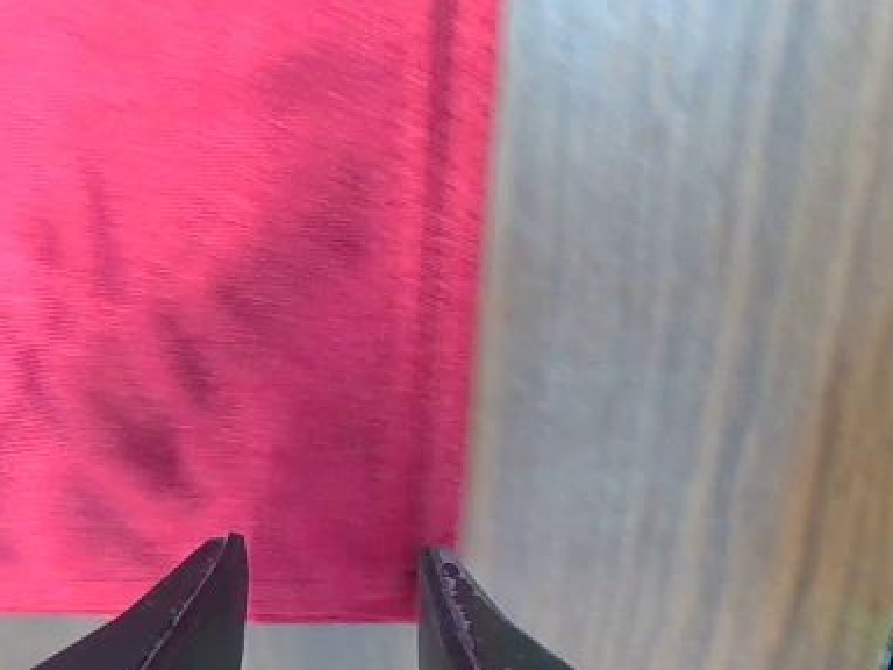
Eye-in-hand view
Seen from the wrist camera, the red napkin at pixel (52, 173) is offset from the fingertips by 44 millimeters to the left.
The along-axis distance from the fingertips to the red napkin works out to 46 millimeters.
